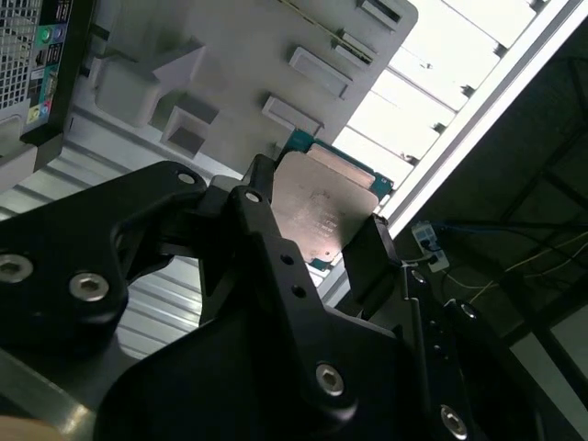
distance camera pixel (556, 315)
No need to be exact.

120 cm or so.

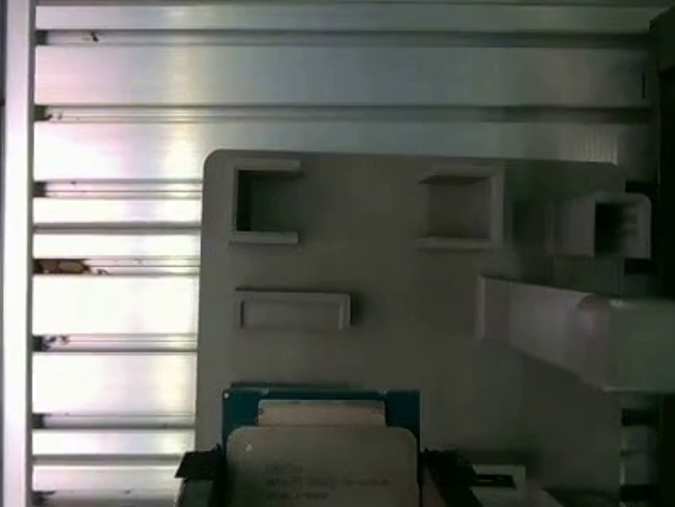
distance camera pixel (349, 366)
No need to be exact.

35 cm or so.

